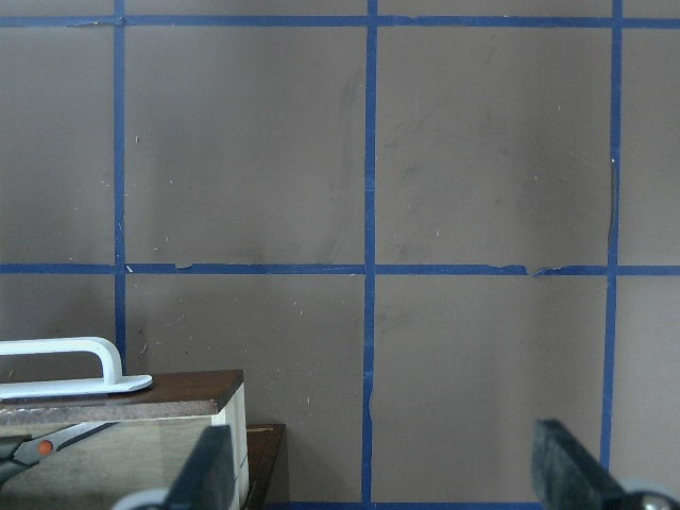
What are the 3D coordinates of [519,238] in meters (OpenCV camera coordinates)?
(0.174, -0.018, 0.482)

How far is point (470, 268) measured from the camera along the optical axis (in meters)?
0.483

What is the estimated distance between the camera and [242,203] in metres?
0.479

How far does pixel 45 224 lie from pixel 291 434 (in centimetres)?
31.7

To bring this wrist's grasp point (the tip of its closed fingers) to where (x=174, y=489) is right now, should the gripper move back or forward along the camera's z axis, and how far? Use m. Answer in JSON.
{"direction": "back", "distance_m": 0.048}

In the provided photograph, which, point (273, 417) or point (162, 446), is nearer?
point (162, 446)

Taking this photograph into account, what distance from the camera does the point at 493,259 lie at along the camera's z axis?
19.02 inches

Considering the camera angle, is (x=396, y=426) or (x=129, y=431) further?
(x=396, y=426)

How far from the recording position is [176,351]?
486 millimetres

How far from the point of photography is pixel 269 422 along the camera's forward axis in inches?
19.28

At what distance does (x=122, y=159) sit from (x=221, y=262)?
137mm

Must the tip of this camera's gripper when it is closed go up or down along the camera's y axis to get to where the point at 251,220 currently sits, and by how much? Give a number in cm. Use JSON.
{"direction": "up", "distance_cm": 9.3}

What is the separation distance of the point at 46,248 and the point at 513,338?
1.531ft

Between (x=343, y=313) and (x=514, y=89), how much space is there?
273mm

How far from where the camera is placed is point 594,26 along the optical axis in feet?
1.550

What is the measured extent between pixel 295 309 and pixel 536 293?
9.31 inches

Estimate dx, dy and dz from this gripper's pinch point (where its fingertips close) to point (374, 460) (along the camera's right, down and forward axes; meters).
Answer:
(0.021, 0.146, 0.332)

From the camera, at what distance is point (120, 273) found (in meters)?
0.482

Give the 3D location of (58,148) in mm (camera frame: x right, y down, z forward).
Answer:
(-273, -105, 476)

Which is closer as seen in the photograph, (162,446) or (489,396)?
(162,446)

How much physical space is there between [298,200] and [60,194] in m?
0.231

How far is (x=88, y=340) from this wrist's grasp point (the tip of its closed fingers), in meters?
0.287

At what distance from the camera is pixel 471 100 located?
0.475 metres

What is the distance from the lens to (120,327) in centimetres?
48.5

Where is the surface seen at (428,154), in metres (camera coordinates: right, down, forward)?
(0.085, -0.099, 0.478)
